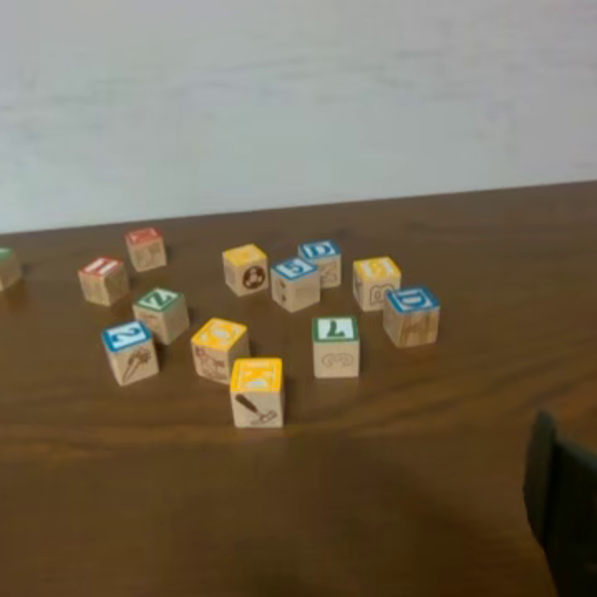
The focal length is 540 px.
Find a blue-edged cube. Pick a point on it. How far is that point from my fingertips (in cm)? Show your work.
Where the fingertips would meet: at (245, 493), depth ≈ 9.5 cm
Blue-edged cube: at (412, 304), depth ≈ 37.8 cm
Forward = object depth - fingertip depth = 37.8 - 9.5 = 28.3 cm
Right of the fingertips ≈ 11.6 cm
Down from the fingertips ≈ -2.9 cm
Total distance = sqrt(forward^2 + right^2 + down^2) = sqrt(28.3^2 + 11.6^2 + (-2.9)^2) = 30.7 cm
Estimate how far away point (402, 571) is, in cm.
24.7
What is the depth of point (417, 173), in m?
0.61
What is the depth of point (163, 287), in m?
0.49
